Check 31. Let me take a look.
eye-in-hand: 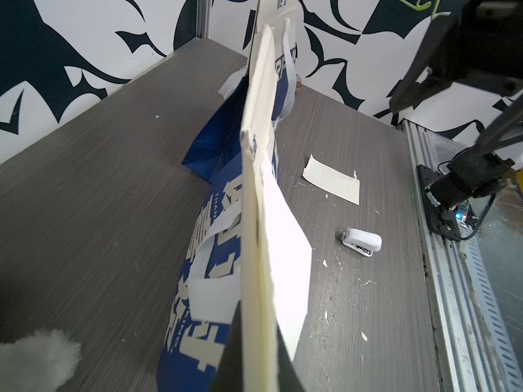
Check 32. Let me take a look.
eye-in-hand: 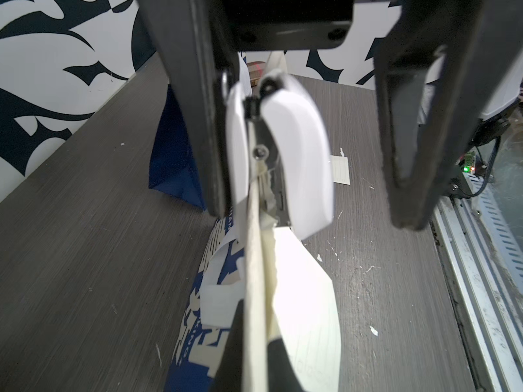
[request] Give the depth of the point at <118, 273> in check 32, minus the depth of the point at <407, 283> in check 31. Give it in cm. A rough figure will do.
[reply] -11 cm
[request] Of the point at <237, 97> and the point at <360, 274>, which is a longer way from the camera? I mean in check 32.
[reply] the point at <360, 274>
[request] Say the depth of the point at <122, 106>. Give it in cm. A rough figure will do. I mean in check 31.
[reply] 43 cm
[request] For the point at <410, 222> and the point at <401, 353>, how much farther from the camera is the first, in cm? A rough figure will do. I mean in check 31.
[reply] 15 cm
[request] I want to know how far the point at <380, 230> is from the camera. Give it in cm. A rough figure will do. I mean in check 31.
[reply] 45 cm
